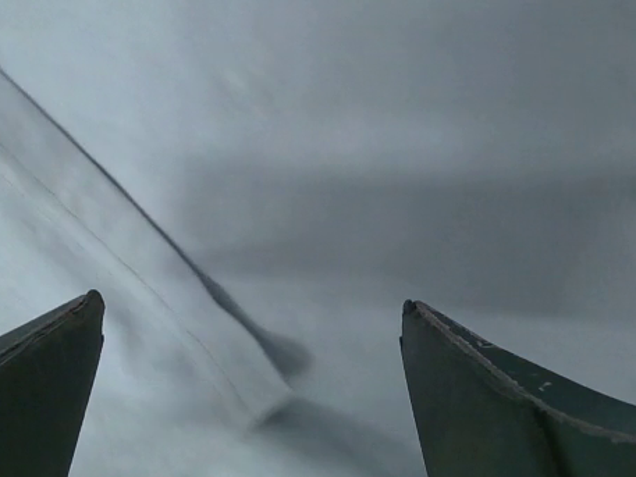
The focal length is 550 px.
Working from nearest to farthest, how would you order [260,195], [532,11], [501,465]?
[501,465]
[532,11]
[260,195]

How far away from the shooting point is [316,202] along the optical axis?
0.573ft

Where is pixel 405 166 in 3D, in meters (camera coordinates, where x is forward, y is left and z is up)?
(0.169, -0.026, 0.022)

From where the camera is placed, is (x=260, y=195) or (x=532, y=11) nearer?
(x=532, y=11)

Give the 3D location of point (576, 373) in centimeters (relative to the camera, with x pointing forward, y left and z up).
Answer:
(18.8, -8.6, -4.5)

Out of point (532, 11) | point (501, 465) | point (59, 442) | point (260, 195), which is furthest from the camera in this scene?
point (260, 195)

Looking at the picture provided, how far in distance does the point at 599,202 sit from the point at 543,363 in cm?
5.7

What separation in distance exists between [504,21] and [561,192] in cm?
5.2

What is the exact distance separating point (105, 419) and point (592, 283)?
0.185 meters

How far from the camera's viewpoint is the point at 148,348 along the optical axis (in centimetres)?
19.9

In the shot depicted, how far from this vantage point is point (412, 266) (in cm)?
18.0

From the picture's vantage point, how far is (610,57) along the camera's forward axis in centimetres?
15.4

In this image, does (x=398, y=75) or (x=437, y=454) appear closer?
(x=437, y=454)

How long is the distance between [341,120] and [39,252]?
118mm

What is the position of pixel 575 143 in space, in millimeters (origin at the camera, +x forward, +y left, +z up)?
(163, -74, 27)

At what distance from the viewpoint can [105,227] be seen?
184 mm

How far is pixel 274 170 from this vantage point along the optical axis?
0.565 ft

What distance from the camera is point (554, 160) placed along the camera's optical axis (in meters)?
0.165

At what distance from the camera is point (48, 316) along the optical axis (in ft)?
0.396

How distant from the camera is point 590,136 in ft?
0.530

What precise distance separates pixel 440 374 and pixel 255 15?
110 mm

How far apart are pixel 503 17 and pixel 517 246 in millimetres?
68

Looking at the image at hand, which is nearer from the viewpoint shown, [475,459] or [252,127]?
[475,459]
